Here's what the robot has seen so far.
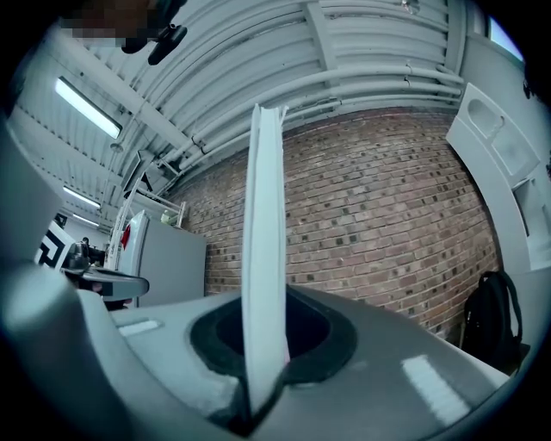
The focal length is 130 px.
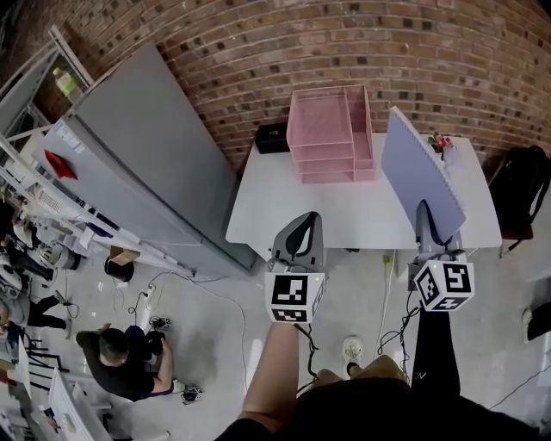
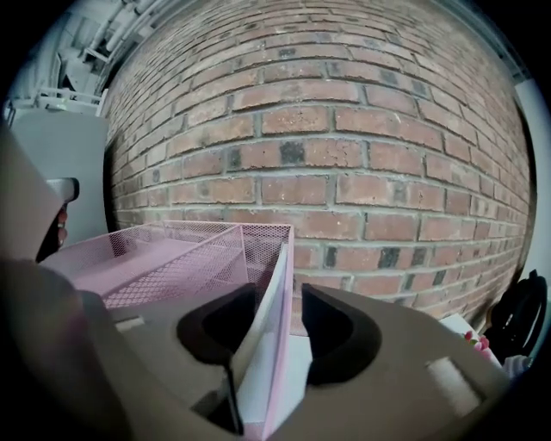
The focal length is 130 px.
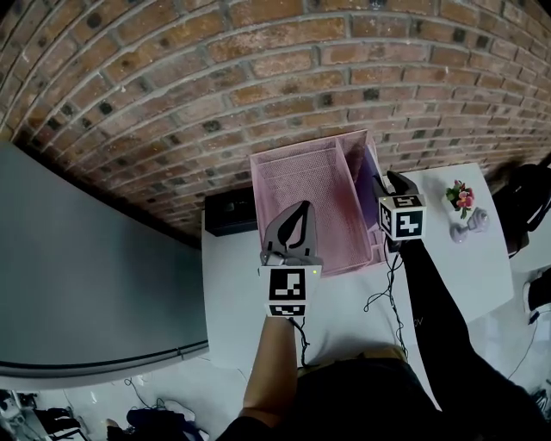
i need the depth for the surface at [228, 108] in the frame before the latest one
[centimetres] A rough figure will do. about 20 centimetres
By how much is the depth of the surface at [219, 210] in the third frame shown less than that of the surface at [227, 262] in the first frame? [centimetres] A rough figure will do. 70 centimetres
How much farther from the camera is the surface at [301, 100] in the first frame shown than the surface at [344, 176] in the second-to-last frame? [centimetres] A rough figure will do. 73 centimetres
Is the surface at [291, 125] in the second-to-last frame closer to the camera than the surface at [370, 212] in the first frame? yes
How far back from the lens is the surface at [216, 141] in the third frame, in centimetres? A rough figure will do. about 22 centimetres
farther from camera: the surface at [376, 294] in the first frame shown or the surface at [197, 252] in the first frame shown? the surface at [197, 252] in the first frame shown
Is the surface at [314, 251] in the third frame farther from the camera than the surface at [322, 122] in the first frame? no
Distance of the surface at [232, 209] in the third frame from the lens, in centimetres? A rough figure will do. about 24 centimetres
